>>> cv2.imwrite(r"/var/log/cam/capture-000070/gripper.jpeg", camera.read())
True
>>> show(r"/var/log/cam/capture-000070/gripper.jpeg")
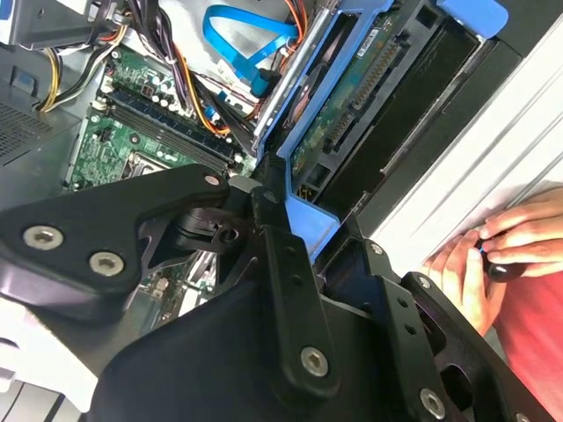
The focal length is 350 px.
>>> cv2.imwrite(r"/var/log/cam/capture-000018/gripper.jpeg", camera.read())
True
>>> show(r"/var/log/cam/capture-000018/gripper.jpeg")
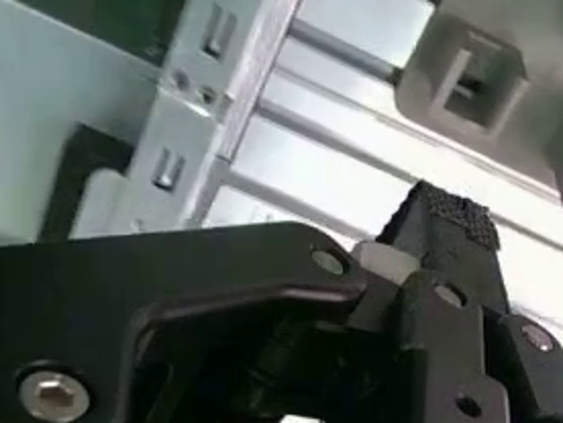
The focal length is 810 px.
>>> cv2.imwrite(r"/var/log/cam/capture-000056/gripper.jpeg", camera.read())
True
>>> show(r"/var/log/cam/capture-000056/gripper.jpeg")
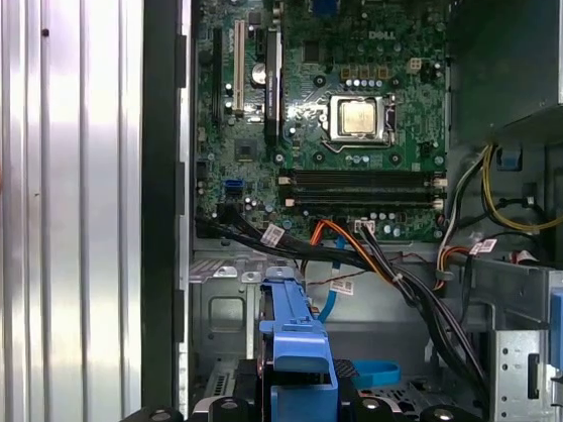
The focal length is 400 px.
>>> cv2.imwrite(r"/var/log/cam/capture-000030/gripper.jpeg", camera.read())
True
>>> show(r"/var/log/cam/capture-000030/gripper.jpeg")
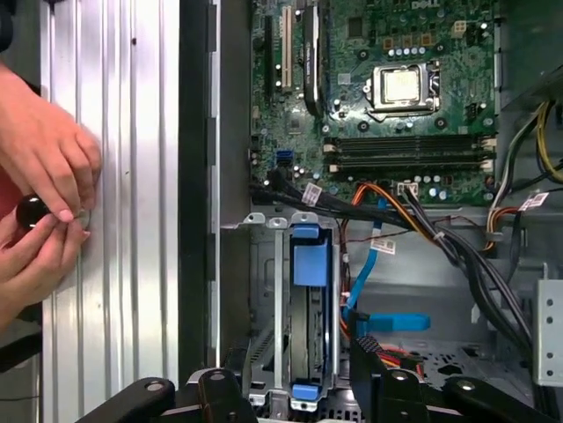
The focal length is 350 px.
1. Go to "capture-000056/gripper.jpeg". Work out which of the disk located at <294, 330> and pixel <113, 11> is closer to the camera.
the disk located at <294, 330>
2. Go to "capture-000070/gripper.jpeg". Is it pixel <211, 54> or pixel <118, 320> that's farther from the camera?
pixel <211, 54>
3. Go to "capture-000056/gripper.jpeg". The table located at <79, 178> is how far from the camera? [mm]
403 mm
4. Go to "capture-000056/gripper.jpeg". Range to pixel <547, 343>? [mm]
251 mm
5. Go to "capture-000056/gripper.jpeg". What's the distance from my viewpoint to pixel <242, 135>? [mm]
393 mm
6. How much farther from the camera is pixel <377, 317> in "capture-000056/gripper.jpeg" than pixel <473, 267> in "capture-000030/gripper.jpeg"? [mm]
146 mm
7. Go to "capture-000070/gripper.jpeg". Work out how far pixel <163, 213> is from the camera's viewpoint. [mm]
92 mm
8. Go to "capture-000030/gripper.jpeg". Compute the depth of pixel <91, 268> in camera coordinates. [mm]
443 mm
